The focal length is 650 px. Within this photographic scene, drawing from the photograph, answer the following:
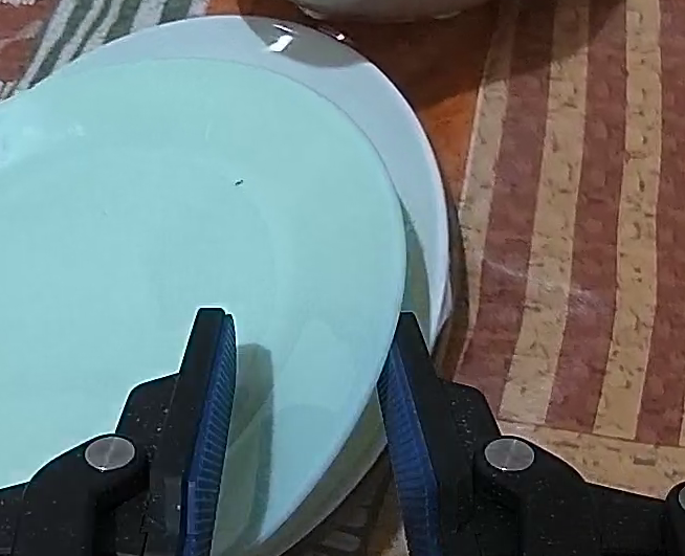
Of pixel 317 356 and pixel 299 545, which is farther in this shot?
pixel 299 545

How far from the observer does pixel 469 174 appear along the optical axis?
17.7cm

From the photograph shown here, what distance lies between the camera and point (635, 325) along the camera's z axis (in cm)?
15.3

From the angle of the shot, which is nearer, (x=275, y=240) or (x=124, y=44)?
(x=275, y=240)

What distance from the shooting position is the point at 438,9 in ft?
0.574

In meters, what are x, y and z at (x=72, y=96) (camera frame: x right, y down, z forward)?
(-0.085, -0.056, 0.186)

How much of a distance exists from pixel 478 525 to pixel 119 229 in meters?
0.123

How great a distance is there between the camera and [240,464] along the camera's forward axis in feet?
0.389

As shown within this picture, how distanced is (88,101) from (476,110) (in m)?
0.118

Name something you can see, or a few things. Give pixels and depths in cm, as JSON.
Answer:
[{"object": "white plate", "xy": [406, 131], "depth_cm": 16.5}]

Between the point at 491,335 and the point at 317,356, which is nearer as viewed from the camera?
the point at 317,356

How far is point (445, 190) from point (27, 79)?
0.211 m

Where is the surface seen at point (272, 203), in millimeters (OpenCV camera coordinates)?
(-16, -17, 149)

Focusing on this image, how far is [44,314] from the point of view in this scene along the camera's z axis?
0.157 m

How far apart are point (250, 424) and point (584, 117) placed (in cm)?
12.6

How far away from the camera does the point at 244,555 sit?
10.8cm

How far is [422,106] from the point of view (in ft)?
0.624

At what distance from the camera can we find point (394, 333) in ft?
0.380
